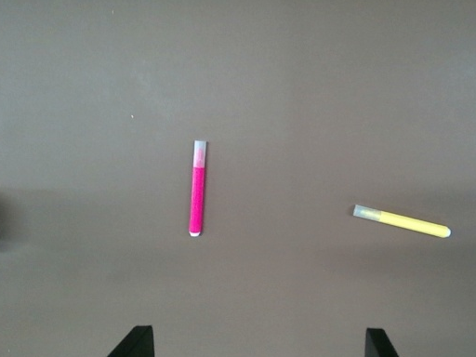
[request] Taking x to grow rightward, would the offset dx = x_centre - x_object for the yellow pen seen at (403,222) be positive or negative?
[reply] negative
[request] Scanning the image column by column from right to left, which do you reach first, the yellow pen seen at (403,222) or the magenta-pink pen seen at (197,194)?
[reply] the yellow pen
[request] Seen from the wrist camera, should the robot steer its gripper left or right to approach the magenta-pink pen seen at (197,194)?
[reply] left
